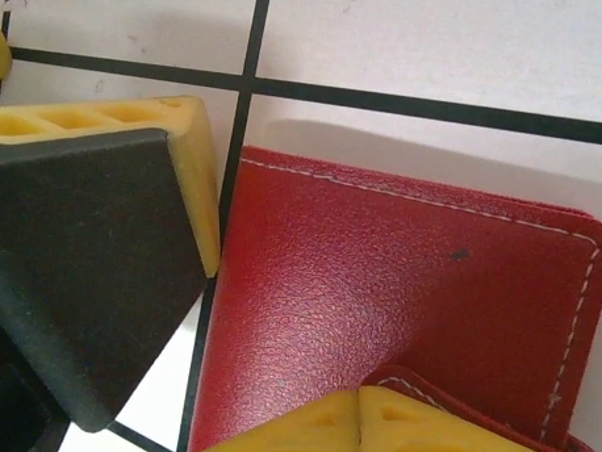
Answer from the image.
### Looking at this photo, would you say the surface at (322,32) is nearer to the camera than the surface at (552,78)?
No

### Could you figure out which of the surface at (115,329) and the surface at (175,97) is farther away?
surface at (175,97)

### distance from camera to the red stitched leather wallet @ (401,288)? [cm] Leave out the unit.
10.0

